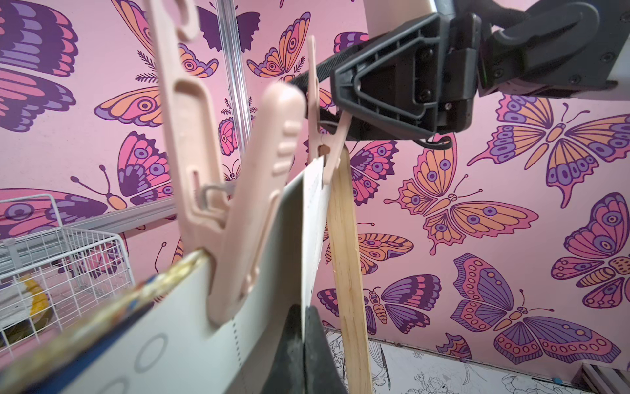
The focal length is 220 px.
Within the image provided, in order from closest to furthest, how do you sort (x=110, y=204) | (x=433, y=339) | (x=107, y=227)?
(x=107, y=227)
(x=110, y=204)
(x=433, y=339)

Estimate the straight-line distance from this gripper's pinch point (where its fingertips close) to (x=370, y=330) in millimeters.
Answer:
630

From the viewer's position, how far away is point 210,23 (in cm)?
58.1

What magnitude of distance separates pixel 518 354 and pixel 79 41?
1.00 m

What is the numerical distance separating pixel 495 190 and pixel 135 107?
716 mm

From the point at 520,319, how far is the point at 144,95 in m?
0.88

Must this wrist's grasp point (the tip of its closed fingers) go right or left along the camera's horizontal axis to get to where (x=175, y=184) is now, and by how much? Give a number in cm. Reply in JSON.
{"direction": "left", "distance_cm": 3.8}

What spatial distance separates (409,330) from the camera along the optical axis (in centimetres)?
56.8

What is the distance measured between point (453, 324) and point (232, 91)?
798mm

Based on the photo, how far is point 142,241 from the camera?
412 millimetres

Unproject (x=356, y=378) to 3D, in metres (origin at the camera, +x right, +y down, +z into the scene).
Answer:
(0.058, 0.195, 0.247)

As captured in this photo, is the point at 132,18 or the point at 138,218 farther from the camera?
the point at 132,18

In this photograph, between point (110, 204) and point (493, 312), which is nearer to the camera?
point (110, 204)

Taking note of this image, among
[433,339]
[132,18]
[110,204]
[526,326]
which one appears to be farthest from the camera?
[433,339]

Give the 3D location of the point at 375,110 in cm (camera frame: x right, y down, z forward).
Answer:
(3.9, -4.3, 12.3)

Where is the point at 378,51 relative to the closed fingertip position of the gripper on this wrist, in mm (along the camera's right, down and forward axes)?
(40, -122, 24)

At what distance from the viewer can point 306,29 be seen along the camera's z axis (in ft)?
1.79

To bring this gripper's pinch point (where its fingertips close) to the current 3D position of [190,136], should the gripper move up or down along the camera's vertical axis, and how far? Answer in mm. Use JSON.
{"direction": "up", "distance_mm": 66}

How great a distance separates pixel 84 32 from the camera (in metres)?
0.36

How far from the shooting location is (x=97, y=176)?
1.167ft

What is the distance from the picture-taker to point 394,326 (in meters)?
0.58

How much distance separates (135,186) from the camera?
1.326 feet

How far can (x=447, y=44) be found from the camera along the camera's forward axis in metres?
0.14

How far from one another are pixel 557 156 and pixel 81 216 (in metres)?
0.80

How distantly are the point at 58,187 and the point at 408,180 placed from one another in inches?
24.27

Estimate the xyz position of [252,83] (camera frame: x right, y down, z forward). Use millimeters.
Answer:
(-150, -296, 636)

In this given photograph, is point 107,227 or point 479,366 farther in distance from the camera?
point 479,366
